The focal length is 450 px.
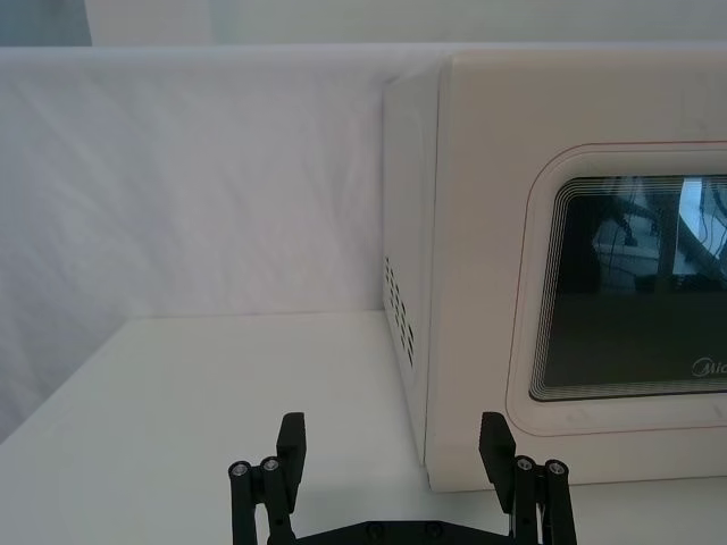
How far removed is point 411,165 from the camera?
0.29 metres

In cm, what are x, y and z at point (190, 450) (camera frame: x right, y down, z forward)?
(-13.1, 13.2, 33.2)

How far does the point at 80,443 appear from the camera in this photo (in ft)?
1.10

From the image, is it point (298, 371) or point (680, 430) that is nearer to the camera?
point (680, 430)

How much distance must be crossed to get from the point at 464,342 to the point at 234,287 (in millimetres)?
363

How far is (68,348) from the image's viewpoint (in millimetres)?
543

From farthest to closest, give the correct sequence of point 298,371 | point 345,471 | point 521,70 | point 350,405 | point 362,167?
point 362,167
point 298,371
point 350,405
point 345,471
point 521,70

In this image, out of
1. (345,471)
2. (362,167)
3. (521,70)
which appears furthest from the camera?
(362,167)

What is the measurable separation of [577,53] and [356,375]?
0.32 metres

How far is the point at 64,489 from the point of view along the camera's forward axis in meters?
0.30

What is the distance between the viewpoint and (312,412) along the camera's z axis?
372 mm

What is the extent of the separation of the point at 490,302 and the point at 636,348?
0.307ft

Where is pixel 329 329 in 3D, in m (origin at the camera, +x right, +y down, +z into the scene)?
(-0.042, 0.064, 0.502)

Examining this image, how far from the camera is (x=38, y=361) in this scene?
547 mm

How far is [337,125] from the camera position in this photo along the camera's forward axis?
0.47 m

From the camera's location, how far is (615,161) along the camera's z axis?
0.655 feet

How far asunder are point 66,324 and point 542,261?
0.55 metres

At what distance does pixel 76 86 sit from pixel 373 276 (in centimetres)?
36.0

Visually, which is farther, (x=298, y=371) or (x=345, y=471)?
(x=298, y=371)

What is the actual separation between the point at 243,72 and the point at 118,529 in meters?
0.40

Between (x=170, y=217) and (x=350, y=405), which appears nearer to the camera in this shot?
(x=350, y=405)

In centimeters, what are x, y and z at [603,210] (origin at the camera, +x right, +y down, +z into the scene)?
(11.2, -2.9, 21.2)

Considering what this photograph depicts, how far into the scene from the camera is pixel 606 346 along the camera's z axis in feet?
0.79
